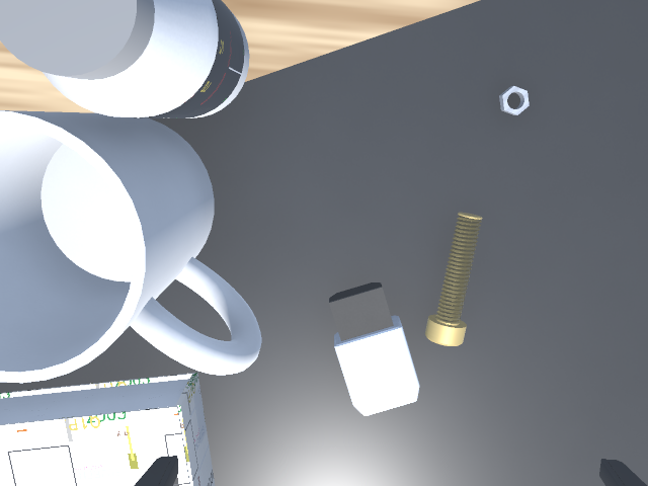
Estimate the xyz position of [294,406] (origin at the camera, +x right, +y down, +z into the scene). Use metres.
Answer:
(-0.012, 0.069, 0.266)

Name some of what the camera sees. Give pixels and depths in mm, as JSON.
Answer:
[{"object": "nut", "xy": [522, 100], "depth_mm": 238}, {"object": "bolt", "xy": [455, 285], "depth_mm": 243}, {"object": "plug", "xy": [373, 350], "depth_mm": 244}, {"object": "bottle", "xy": [130, 53], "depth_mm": 135}, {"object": "mug", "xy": [67, 244], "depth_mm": 250}]

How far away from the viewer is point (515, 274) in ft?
0.83

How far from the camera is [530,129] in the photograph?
0.24 meters

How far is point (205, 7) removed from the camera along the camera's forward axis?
0.523 feet

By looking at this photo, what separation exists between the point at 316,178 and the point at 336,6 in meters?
0.07

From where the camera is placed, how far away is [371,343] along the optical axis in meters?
0.24

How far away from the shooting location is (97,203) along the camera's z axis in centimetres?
24.6

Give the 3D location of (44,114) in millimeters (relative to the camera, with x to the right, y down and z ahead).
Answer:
(-70, -32, 162)

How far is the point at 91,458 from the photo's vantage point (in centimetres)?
23.6

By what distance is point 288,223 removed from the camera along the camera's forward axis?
0.824 ft

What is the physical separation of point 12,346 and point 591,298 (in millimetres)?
212

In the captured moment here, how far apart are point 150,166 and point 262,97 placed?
7.3 cm

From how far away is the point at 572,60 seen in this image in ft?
0.78

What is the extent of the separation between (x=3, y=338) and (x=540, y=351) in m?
0.20
